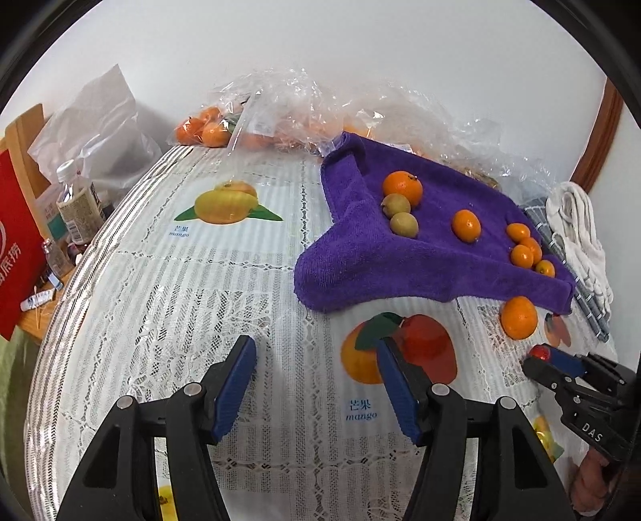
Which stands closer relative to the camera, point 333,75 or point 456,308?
point 456,308

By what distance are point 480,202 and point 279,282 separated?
35.9cm

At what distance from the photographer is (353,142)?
0.744 ft

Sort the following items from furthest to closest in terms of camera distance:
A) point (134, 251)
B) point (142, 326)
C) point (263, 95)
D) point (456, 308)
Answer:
point (263, 95) > point (456, 308) > point (134, 251) > point (142, 326)

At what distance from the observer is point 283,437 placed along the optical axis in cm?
9.7

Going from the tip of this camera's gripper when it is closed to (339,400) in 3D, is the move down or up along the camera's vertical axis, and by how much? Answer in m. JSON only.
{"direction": "down", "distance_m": 0.027}

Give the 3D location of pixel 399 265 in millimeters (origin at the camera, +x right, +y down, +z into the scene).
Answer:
(53, -8, 153)

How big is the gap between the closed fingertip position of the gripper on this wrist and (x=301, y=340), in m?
0.008

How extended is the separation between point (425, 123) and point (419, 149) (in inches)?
2.02

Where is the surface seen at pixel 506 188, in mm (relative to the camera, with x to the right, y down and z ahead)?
(394, -186, 376)

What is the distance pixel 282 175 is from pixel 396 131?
0.203m

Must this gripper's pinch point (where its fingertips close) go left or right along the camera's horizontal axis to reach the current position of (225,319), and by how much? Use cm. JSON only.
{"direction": "left", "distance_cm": 5.1}

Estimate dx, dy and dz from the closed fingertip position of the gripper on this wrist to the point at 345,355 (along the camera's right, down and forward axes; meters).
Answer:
(0.016, 0.008, 0.001)

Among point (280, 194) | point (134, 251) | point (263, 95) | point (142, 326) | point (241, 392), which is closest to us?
point (241, 392)

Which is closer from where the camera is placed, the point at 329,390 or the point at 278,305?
the point at 329,390

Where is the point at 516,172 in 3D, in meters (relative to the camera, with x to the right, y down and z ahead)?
(0.350, -0.186, 0.296)

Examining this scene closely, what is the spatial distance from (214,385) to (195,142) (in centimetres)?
30.9

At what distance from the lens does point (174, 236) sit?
16.0 centimetres

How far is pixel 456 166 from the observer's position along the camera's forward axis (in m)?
0.333

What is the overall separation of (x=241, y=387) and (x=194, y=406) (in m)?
0.027

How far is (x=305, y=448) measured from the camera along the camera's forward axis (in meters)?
0.095

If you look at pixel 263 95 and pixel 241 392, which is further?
pixel 263 95

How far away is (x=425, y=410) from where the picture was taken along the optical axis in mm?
67

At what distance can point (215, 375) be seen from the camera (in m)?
0.082

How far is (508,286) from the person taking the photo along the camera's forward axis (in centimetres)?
17.8

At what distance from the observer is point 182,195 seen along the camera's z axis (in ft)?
0.630

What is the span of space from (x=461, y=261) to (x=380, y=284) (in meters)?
0.065
